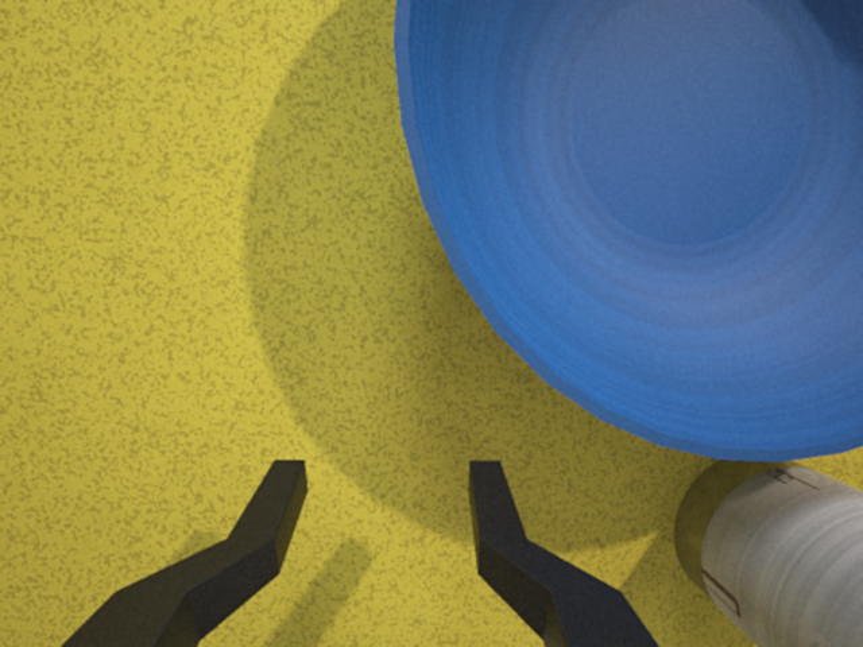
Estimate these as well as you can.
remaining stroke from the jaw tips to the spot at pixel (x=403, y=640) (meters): 0.015
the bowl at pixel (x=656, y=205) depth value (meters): 0.154
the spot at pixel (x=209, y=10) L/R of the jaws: left
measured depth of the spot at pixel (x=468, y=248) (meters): 0.115
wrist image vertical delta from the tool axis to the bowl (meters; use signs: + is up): 0.061
